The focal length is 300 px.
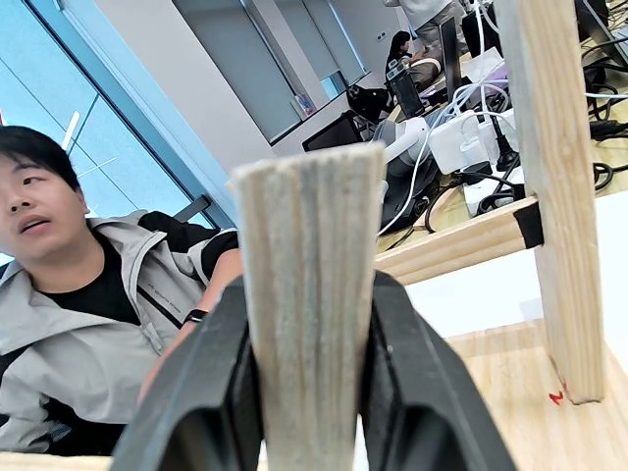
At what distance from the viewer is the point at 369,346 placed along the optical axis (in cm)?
6.6

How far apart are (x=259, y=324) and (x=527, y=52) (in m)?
0.14

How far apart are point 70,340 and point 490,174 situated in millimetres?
746

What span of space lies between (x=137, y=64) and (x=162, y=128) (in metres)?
0.28

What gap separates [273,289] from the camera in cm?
6.1

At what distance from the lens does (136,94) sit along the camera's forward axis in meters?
1.48

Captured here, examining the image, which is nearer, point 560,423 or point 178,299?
point 560,423

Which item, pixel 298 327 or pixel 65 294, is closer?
pixel 298 327

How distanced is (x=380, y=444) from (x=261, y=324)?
0.03 metres

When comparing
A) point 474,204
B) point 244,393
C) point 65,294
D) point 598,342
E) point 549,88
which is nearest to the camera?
point 244,393

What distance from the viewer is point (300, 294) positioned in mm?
61

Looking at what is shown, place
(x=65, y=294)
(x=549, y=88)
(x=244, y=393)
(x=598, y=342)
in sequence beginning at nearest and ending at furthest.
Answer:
(x=244, y=393) → (x=549, y=88) → (x=598, y=342) → (x=65, y=294)

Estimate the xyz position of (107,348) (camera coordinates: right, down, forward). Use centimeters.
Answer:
(-37.7, 17.5, 54.8)

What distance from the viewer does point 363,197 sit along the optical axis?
5.7cm

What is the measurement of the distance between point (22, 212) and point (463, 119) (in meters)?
0.74

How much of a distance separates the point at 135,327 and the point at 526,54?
68.3cm

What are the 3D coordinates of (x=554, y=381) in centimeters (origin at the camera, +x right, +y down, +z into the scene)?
(14.9, 7.9, 18.3)

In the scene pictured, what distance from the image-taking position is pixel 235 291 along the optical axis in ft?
0.25

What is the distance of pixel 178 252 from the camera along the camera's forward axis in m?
0.66

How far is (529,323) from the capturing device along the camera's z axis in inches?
8.64

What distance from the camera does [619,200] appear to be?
0.953ft

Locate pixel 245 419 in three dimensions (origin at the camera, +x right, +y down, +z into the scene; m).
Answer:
(-0.014, 0.034, 0.061)

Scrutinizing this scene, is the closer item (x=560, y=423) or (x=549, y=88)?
(x=549, y=88)
